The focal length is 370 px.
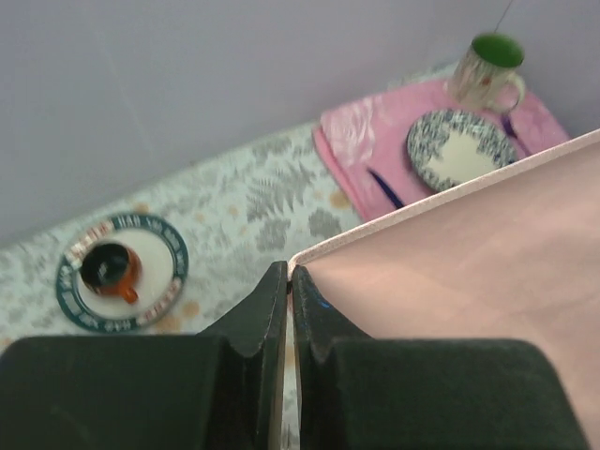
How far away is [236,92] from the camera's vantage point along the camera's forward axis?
2.029ft

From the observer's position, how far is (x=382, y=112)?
2.432 feet

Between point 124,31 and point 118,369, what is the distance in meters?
0.527

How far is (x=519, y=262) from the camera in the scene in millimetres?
222

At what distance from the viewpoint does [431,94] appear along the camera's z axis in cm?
77.7

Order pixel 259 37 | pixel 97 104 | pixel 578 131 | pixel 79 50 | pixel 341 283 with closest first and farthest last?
pixel 341 283, pixel 79 50, pixel 97 104, pixel 259 37, pixel 578 131

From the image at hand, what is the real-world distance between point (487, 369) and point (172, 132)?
650 mm

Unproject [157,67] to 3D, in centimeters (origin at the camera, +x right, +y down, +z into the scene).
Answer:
(-18.9, -22.5, 51.2)

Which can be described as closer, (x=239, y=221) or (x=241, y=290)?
(x=241, y=290)

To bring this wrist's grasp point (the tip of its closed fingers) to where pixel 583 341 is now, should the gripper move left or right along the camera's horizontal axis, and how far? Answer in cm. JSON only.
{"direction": "right", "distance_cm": 17.8}

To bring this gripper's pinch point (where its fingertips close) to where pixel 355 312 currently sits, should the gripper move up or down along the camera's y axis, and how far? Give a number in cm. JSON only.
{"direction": "down", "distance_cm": 2.4}

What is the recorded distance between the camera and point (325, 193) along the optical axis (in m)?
0.674

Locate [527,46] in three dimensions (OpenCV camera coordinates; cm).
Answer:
(51.6, -40.0, 79.8)

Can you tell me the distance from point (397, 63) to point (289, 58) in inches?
11.14

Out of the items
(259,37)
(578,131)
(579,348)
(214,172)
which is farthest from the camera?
(578,131)

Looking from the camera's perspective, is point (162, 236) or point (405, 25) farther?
point (405, 25)

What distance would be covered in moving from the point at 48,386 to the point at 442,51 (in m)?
0.957

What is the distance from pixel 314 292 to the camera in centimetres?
11.0

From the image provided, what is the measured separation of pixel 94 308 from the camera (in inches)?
21.52

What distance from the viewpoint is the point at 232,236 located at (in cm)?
62.6

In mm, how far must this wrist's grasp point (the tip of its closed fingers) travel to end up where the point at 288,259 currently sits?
465

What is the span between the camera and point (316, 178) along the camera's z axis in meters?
0.687

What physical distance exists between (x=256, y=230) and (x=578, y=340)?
18.92 inches

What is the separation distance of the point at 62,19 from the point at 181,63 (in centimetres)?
15.3

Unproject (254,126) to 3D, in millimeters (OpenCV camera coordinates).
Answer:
(-73, -196, 704)

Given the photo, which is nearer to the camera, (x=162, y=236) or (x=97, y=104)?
(x=97, y=104)

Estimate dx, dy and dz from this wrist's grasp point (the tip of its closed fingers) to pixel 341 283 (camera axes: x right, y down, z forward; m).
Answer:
(0.025, 0.009, 0.030)
